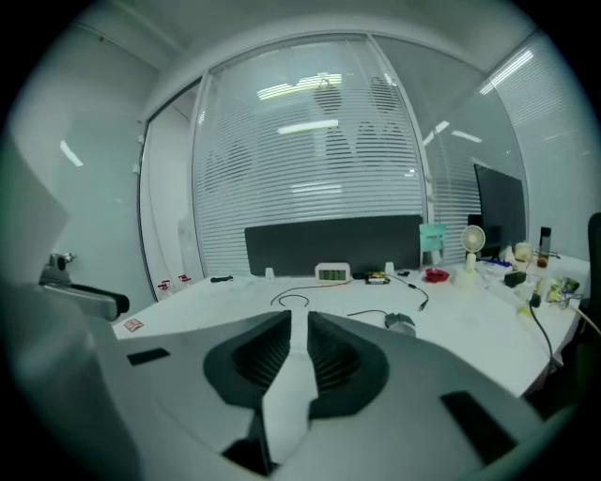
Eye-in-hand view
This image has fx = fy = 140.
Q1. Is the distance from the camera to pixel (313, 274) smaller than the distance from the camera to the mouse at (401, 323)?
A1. No

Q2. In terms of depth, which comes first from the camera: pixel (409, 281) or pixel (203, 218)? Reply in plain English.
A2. Of pixel (409, 281) and pixel (203, 218), the lower depth value goes to pixel (409, 281).

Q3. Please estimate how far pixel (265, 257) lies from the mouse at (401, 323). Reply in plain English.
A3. The direct distance between pixel (265, 257) and the mouse at (401, 323) works out to 559 millimeters.

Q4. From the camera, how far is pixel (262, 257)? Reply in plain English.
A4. The range from the camera to pixel (262, 257) is 639 millimeters.

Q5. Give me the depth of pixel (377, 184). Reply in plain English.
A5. The camera is separated from pixel (377, 184) by 568 millimeters.

